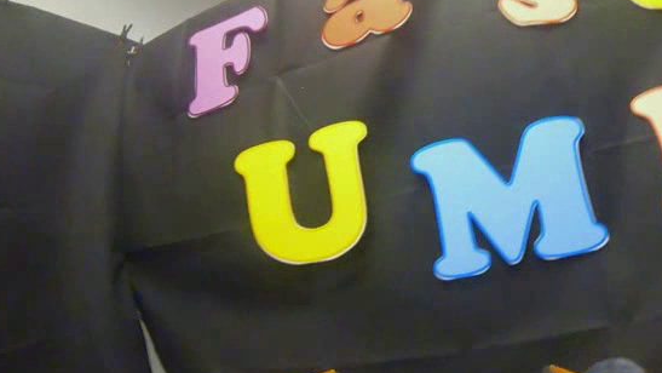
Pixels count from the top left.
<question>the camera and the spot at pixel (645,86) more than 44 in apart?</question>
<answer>Nope</answer>
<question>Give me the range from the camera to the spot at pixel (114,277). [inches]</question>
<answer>About 42.3 in</answer>
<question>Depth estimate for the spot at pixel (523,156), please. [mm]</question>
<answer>About 689 mm</answer>
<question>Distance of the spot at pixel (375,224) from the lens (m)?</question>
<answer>About 0.811 m</answer>
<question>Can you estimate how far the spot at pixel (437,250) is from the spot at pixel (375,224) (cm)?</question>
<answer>About 14.2 cm</answer>
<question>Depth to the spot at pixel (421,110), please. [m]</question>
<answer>About 0.799 m</answer>
